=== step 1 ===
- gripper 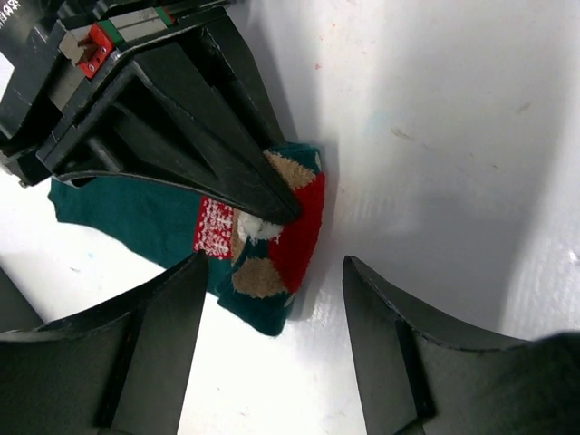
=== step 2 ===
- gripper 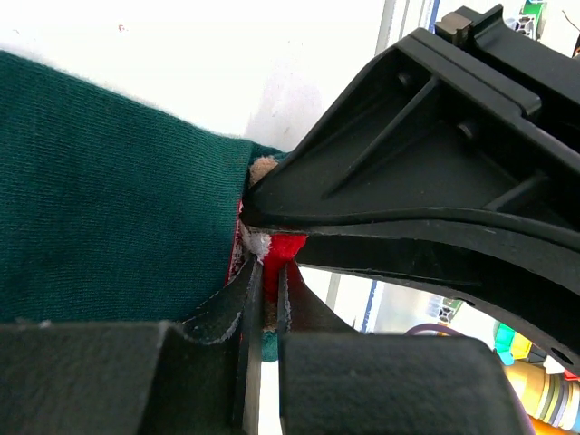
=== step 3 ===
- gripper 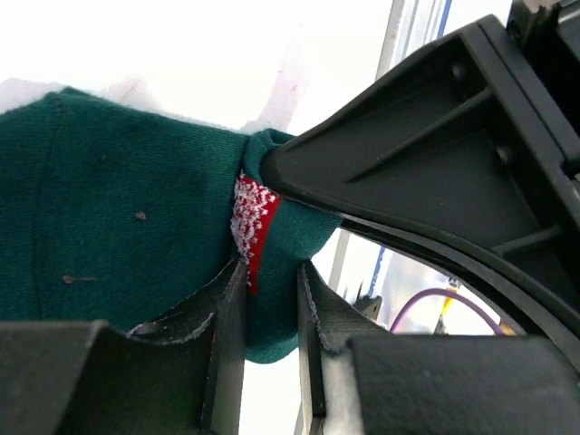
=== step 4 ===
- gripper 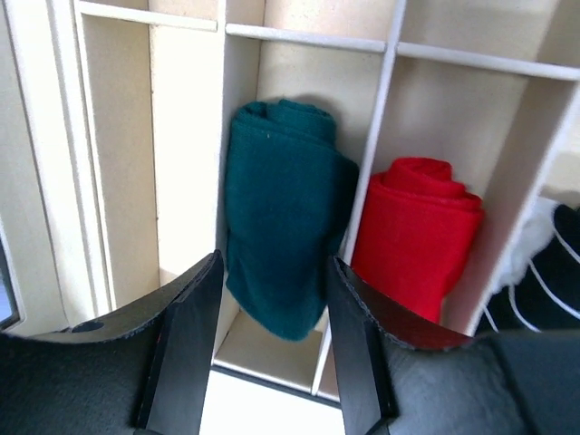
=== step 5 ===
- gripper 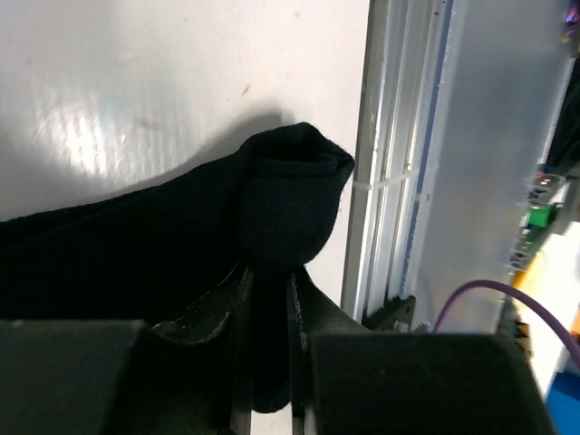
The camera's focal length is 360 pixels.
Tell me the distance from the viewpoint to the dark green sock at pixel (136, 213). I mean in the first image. 230 millimetres.
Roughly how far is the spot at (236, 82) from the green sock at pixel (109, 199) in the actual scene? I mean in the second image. 66 millimetres.
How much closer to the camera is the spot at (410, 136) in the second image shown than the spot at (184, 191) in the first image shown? 88 millimetres.
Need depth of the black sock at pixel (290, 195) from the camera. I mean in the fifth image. 124 millimetres.
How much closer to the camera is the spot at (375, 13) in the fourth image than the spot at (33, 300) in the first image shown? 218 millimetres.
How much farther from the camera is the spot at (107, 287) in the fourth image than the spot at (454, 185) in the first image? 61 millimetres.
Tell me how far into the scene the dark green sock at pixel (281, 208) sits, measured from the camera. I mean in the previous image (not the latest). 139 millimetres.
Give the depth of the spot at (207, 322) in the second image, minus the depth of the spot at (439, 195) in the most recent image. -213 millimetres.
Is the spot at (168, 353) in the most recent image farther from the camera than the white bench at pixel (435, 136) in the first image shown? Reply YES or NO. NO.
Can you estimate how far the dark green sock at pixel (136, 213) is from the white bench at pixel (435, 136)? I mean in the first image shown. 185 millimetres.
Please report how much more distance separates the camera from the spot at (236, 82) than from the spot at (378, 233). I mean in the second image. 23 millimetres.
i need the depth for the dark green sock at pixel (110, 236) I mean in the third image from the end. 102 millimetres.
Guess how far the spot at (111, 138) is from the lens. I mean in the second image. 91 millimetres.
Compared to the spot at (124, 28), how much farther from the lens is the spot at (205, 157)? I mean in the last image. 30 millimetres.
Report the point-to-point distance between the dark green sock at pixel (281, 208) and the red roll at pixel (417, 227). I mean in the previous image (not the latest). 52 millimetres.
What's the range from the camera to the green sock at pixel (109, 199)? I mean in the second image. 92 millimetres.
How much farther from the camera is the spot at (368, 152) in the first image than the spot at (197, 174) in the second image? 34 millimetres.
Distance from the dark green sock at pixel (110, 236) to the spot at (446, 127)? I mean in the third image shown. 101 millimetres.
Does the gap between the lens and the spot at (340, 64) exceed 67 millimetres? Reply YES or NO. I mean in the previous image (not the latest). YES.
